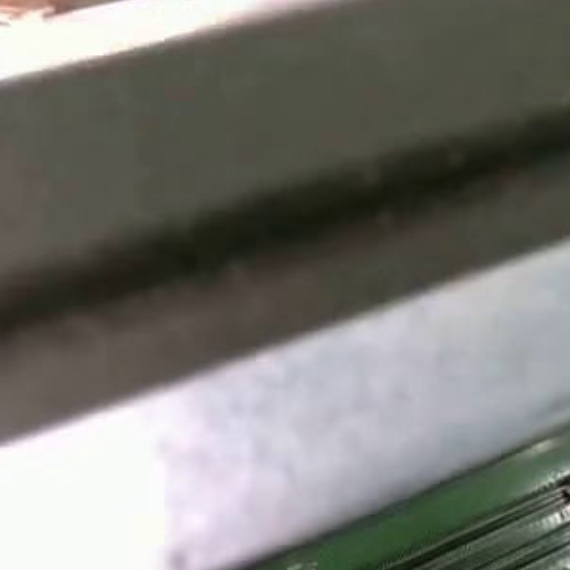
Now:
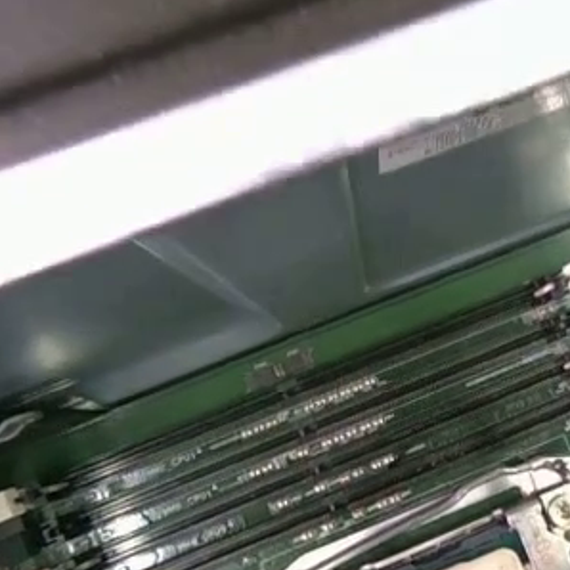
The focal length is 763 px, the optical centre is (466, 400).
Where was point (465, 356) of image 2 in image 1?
[494, 564]
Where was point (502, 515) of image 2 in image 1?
out of view
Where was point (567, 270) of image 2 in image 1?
out of view
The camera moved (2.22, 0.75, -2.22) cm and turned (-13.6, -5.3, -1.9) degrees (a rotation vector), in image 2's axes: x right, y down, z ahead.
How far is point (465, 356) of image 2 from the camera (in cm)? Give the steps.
In image 1: (494, 564)
Lens distortion: small
Corrected for the turn = (494, 564) rotated by (13.6, 5.3, 1.9) degrees = (562, 383)
Shift in x = 562 - 465 = 97 px
Pixels from centre = 562 - 466 = 96 px
Depth = (focal length × move right - pixels from centre × move ahead) / shift = (763 × 2.22 - 96 × (-2.22)) / 97 = (1693.86 - (-213.12)) / 97 = 1906.98 / 97 = 19.7 cm
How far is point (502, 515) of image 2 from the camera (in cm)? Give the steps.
In image 1: out of view, so can't triangulate
Estimated depth ≈ 19.5 cm
